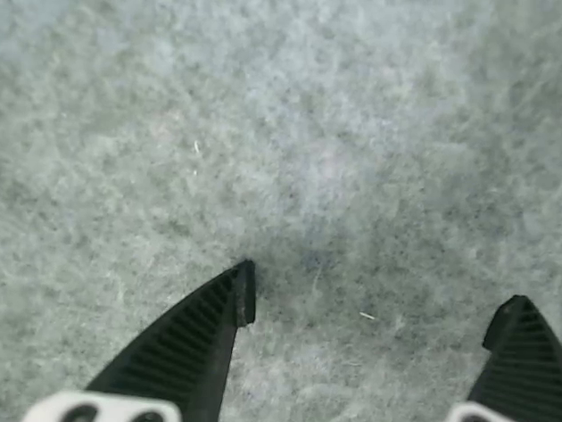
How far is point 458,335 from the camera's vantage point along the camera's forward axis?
0.417 ft

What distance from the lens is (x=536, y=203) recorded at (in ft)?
0.370

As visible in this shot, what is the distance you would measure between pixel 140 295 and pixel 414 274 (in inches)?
3.26

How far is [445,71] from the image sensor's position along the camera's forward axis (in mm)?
101

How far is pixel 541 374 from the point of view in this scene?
8.4cm

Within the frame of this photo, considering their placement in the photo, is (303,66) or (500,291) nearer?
(303,66)

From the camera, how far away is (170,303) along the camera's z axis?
12.4cm

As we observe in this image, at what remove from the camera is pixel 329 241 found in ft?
0.383

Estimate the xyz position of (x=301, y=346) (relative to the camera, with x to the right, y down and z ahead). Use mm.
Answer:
(6, 43, 129)

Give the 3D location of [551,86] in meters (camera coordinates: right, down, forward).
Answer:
(0.069, -0.032, 0.102)

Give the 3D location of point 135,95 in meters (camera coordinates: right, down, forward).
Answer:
(-0.037, -0.030, 0.104)

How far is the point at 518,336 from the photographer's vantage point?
9.6 cm

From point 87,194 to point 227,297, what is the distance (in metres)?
0.048

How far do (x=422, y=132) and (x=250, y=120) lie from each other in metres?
0.046

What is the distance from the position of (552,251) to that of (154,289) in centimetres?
11.9

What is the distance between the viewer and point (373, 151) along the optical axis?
0.108 m

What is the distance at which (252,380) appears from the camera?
13.3 centimetres

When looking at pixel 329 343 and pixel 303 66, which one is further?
pixel 329 343

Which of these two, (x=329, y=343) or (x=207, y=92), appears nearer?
(x=207, y=92)

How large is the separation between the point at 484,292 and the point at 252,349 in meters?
0.074

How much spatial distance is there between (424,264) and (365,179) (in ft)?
0.106
